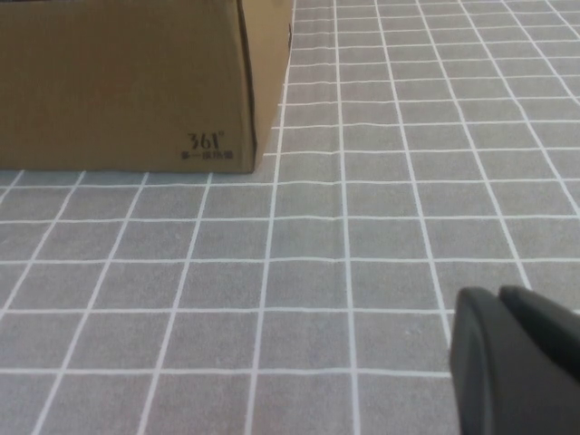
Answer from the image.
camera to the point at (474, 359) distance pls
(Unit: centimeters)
10.3 centimeters
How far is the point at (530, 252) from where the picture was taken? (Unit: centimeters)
32.0 centimeters
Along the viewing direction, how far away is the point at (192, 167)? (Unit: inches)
15.6 inches
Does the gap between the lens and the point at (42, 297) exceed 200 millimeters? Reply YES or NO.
YES
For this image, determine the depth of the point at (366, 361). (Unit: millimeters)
268 millimeters
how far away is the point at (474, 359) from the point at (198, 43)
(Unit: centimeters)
29.0 centimeters
